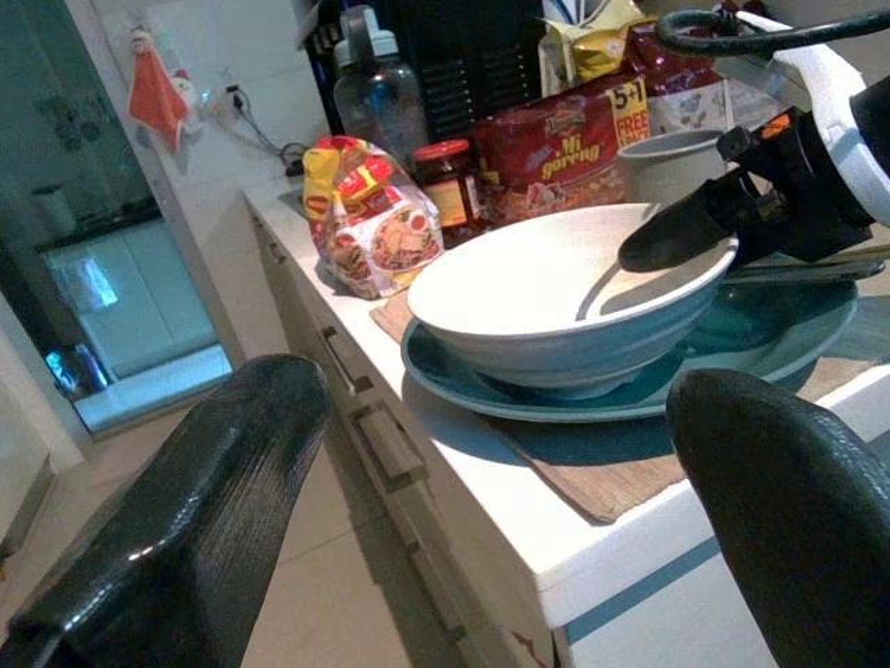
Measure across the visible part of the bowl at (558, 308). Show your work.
Physical size: about 12.5 cm
Edges: (434, 336), (723, 272)
Size in pixels = sqrt((723 - 434)^2 + (336 - 272)^2) = 296 px
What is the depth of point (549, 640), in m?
0.253
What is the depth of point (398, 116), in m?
0.575
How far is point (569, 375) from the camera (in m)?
0.242
